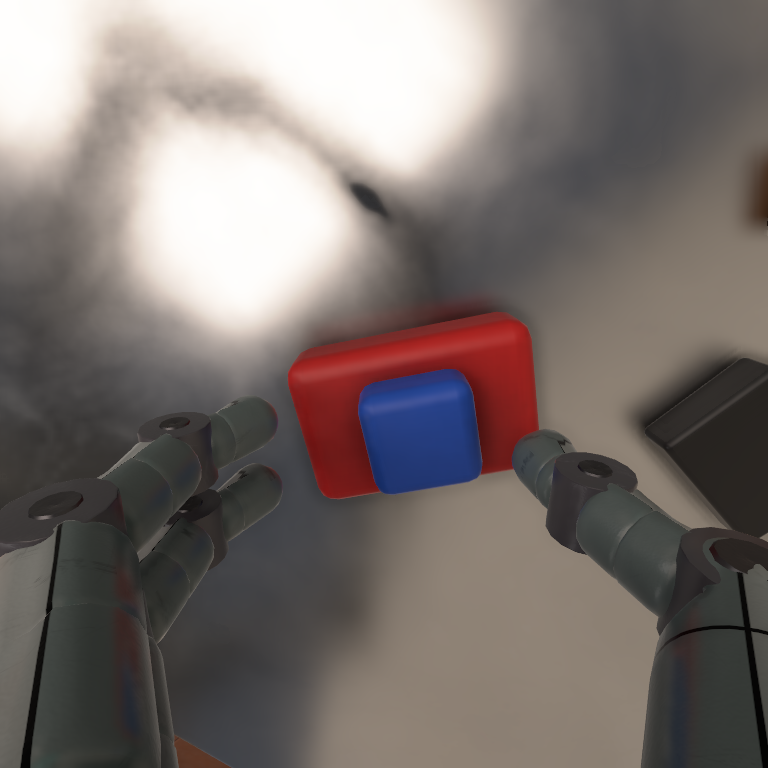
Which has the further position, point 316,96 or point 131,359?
point 131,359

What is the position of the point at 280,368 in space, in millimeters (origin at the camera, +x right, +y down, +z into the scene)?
(-44, -7, 175)

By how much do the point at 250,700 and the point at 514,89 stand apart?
0.329 m

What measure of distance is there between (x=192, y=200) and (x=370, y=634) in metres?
0.227

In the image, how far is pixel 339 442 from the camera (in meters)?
0.153

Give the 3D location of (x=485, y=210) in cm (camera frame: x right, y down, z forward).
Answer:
(3.8, -6.5, 15.4)

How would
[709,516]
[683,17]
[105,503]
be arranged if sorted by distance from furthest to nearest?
1. [709,516]
2. [683,17]
3. [105,503]

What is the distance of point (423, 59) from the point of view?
138 mm

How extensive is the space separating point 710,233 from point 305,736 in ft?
1.110

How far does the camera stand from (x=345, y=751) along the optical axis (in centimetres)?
25.9

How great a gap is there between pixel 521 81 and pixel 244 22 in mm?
94

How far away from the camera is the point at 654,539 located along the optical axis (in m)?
0.079

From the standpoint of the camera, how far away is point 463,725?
25.1 cm

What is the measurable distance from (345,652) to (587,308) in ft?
0.714

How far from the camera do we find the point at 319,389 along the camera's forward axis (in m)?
0.146

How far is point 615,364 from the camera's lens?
174mm

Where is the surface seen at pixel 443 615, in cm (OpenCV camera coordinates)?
(3.2, 12.4, 22.1)

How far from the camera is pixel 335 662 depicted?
233 mm

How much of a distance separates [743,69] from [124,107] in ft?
0.694

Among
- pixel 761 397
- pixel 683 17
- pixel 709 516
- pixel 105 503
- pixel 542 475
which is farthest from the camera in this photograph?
pixel 709 516

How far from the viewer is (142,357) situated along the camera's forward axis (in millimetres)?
173

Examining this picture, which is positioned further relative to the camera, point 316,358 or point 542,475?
point 316,358

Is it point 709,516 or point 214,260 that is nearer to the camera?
point 214,260
